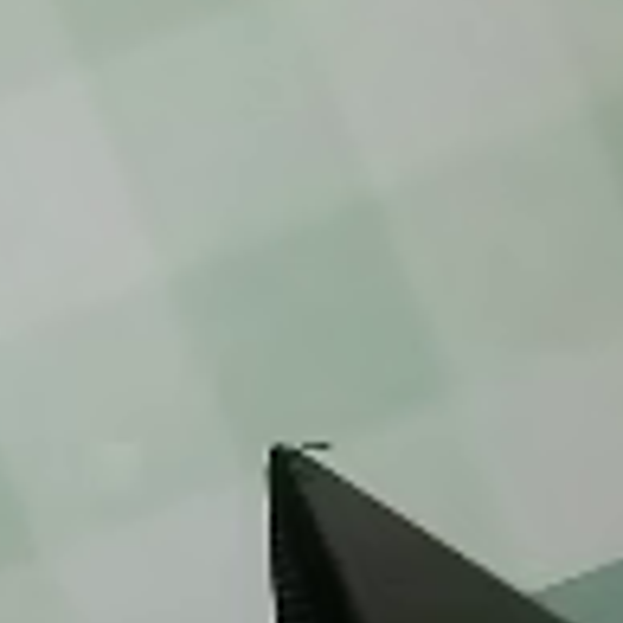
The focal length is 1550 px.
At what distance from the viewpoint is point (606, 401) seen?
0.278m

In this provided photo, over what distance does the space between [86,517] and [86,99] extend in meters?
0.074

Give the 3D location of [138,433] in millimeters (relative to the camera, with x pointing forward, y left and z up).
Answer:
(272, 30, -22)

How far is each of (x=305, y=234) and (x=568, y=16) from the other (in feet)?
0.190

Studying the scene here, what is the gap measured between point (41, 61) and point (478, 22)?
75 millimetres

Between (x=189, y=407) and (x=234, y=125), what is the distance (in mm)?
50

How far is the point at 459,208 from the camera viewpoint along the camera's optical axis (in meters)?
0.271

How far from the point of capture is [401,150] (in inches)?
10.56

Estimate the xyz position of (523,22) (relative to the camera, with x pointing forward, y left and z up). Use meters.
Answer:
(0.267, -0.036, 0.049)

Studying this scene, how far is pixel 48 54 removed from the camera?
26.1 centimetres

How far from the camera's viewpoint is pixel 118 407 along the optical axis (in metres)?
0.271

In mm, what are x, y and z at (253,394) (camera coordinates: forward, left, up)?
(272, 10, -15)

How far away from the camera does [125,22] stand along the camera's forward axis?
26.1 centimetres

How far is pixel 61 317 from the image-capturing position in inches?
10.54

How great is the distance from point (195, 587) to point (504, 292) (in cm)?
7.5

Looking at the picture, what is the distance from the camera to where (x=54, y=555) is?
27.4cm

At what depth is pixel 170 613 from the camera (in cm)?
27.7

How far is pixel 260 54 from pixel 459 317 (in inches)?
2.26
